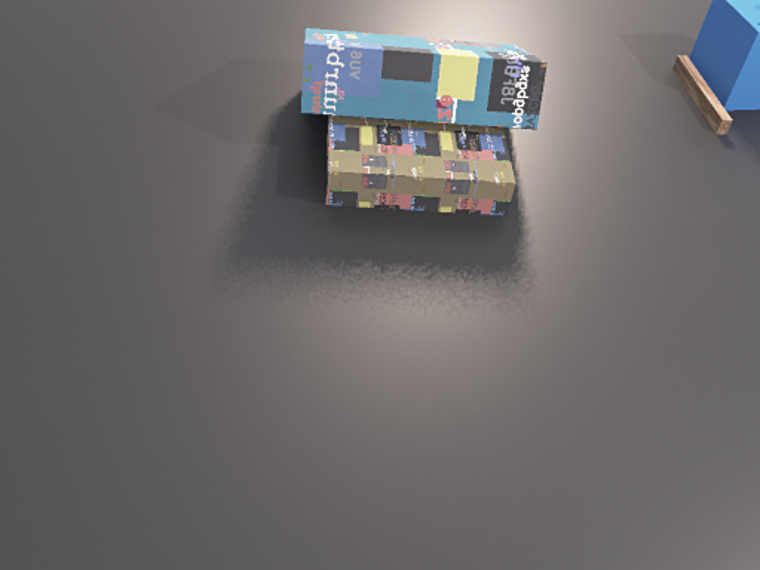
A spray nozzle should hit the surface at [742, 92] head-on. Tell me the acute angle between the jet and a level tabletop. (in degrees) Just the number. 0
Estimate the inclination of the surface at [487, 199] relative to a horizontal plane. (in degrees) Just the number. 90
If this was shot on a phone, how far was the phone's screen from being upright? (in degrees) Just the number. 44
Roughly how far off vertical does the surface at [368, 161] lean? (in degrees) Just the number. 90
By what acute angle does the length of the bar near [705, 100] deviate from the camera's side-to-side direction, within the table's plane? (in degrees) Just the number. 83
